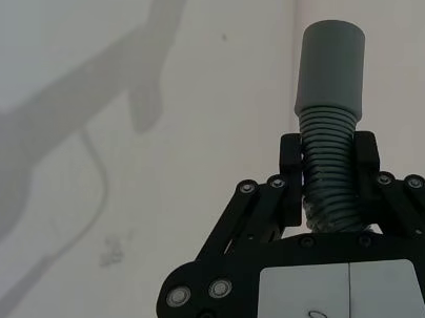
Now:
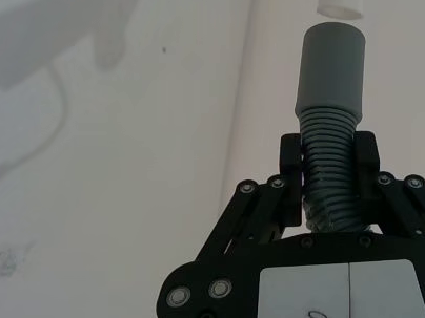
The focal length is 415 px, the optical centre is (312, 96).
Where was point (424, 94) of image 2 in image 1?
out of view
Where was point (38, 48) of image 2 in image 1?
[121, 38]
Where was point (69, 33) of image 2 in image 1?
[146, 21]
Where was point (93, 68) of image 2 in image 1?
[168, 56]
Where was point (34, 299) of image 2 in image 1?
[141, 285]
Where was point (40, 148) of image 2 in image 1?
[131, 137]
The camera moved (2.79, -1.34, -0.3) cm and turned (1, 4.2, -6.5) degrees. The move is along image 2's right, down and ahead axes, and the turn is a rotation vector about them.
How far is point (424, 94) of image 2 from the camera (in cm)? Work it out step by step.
Match in image 1: out of view, so can't triangulate
Depth by eye ≈ 44.6 cm
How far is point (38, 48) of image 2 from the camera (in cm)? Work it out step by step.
Match in image 1: (121, 38)
Lens distortion: small
Without the rotation = (121, 38) rotated by (-1, -4.2, 6.5) degrees = (91, 20)
Parallax in x = 91 - 38 = 53 px
Pixels from centre = 91 - 312 = -221 px
Depth = (focal length · move right - pixels from centre · move ahead) / parallax = (415 · 2.79 - (-221) · (-0.3)) / 53 = (1157.85 - 66.3) / 53 = 1091.55 / 53 = 20.6 cm
